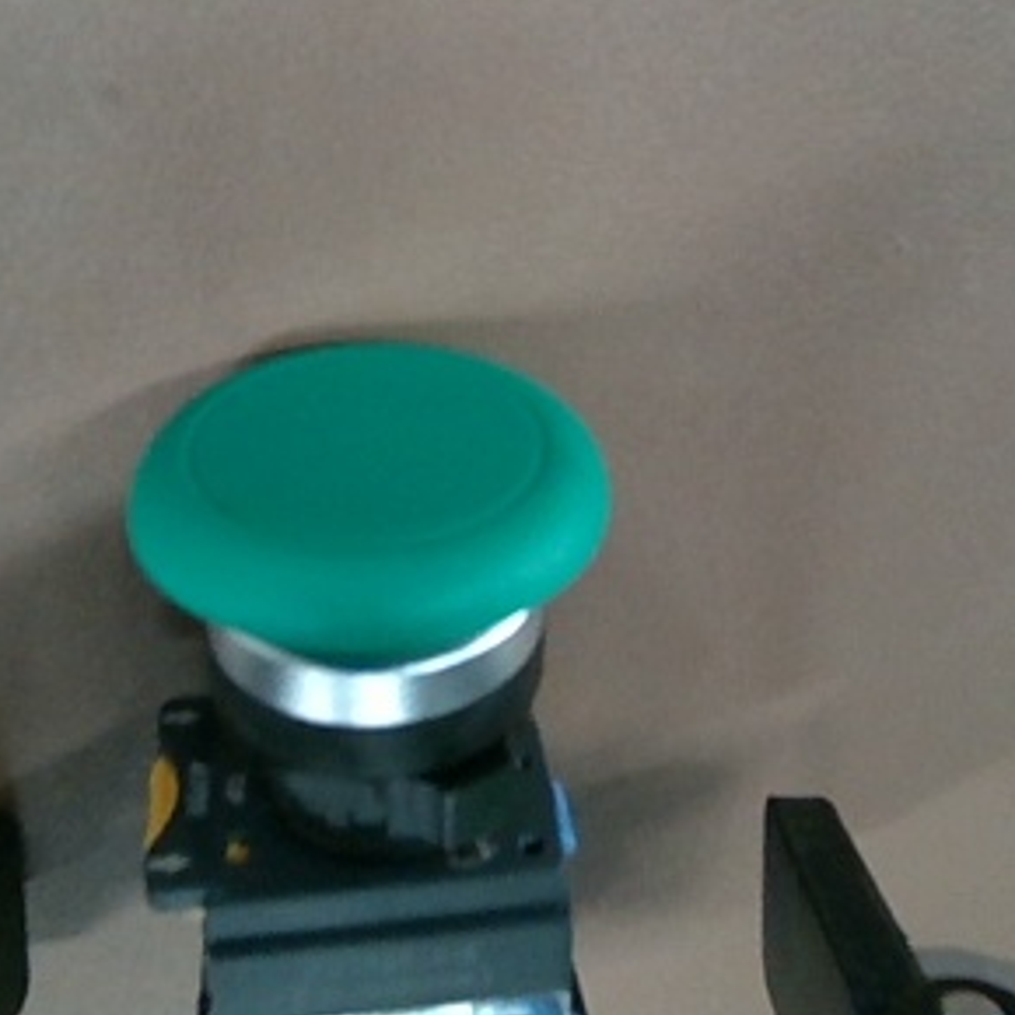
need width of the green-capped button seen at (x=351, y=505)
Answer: 1.5 inches
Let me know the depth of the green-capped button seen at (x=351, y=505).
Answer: 4.2 inches
